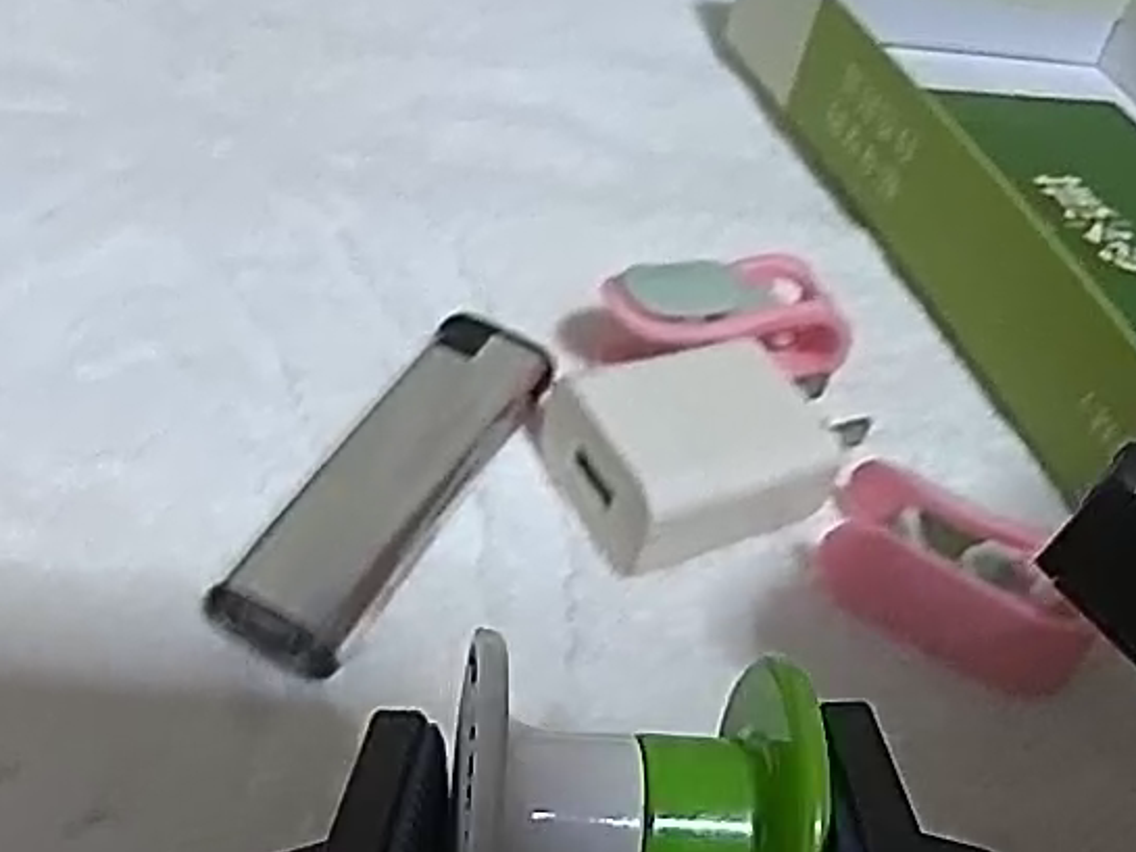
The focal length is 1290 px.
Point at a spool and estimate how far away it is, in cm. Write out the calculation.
Pixel: (561, 817)
Edges: (452, 812), (827, 829)
Size in the image = √((827 − 452)² + (829 − 812)²) = 375 px
True size ≈ 3.0 cm
Depth = focal length × true size / size in the image = 1290 × 3.0 / 375 = 10.3 cm
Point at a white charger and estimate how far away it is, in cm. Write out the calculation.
Pixel: (676, 459)
Edges: (560, 491), (812, 405)
Size in the image = √((812 − 560)² + (491 − 405)²) = 266 px
True size ≈ 4.4 cm
Depth = focal length × true size / size in the image = 1290 × 4.4 / 266 = 21.3 cm
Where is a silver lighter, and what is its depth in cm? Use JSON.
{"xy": [386, 488], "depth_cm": 19.7}
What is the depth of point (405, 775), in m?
0.104
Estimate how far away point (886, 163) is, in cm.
27.8
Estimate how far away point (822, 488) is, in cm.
21.2
